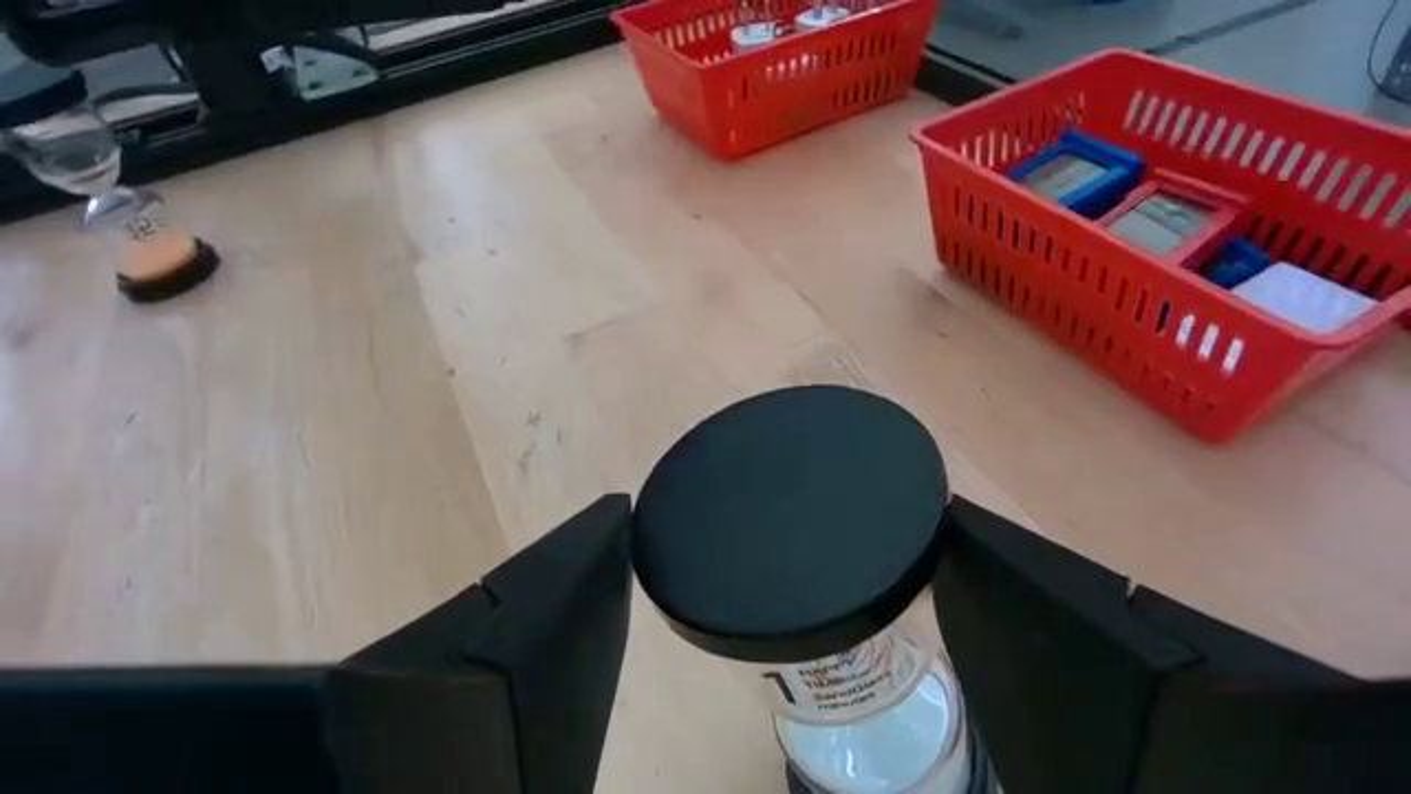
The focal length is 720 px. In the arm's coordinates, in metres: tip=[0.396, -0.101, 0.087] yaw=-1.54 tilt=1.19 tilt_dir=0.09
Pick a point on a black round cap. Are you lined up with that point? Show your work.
Black round cap: at (790, 503)
Where the gripper would land if lowered vertically: (780, 521)
Offset right in the image ~ 0.002 m
Offset up in the image ~ -0.002 m
Image right, in the arm's axes = (cos(yaw), sin(yaw)) = (cos(-1.54), sin(-1.54)) = (0.031, -1.000)
Image up, in the arm's axes = (-sin(yaw), cos(yaw)) = (1.000, 0.031)
Move = offset right * image right + offset up * image up = 0.002 * (0.031, -1.000) + (-0.002) * (1.000, 0.031) = (-0.002, -0.002) m
New position = tip + move = (0.396, -0.101) + (-0.002, -0.002) = (0.394, -0.103) m
Distance to move = sqrt((-0.002)**2 + (-0.002)**2) = 0.003 m
Lined up (within 0.02 m)? 0.003 < 0.02, so yes
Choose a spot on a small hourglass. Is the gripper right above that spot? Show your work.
Small hourglass: at (56, 133)
Where the gripper would land if lowered vertically: (780, 521)
Offset right in the image ~ -0.297 m
Offset up in the image ~ 0.234 m
Image right, in the arm's axes = (cos(yaw), sin(yaw)) = (cos(-1.54), sin(-1.54)) = (0.031, -1.000)
Image up, in the arm's axes = (-sin(yaw), cos(yaw)) = (1.000, 0.031)
Move = offset right * image right + offset up * image up = -0.297 * (0.031, -1.000) + 0.234 * (1.000, 0.031) = (0.225, 0.304) m
New position = tip + move = (0.396, -0.101) + (0.225, 0.304) = (0.621, 0.203) m
Distance to move = sqrt(0.225**2 + 0.304**2) = 0.378 m
Lined up (within 0.02 m)? 0.378 >= 0.02, so no
